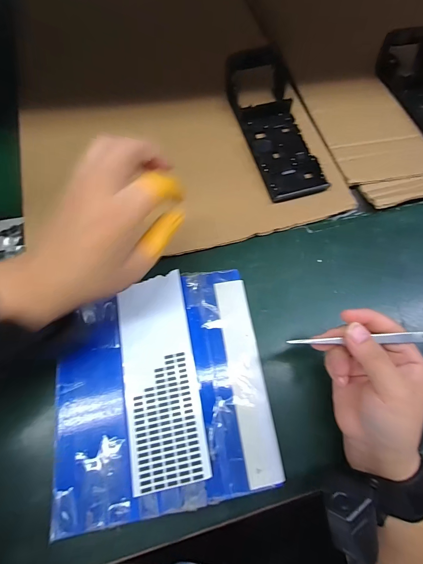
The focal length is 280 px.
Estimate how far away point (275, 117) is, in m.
0.34
